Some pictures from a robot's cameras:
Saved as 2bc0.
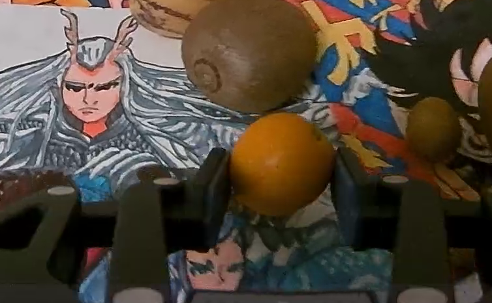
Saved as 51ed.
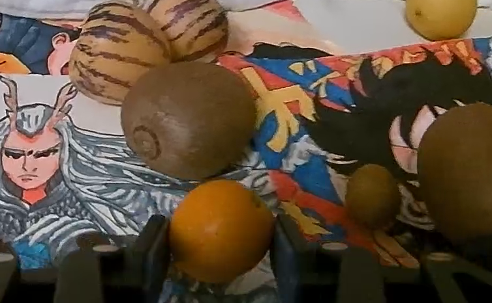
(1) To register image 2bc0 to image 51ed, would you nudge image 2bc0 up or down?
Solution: down
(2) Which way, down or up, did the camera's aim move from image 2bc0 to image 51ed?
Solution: up
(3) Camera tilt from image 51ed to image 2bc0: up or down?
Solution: down
